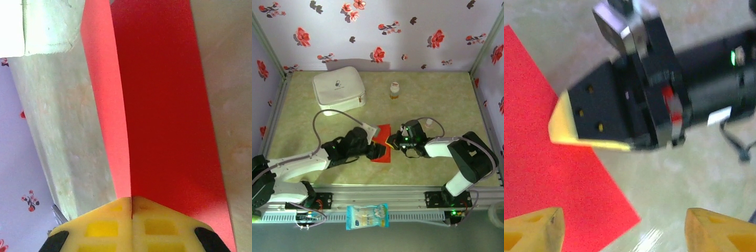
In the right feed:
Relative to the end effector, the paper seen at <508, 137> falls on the left.
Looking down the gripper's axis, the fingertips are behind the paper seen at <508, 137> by 103mm.
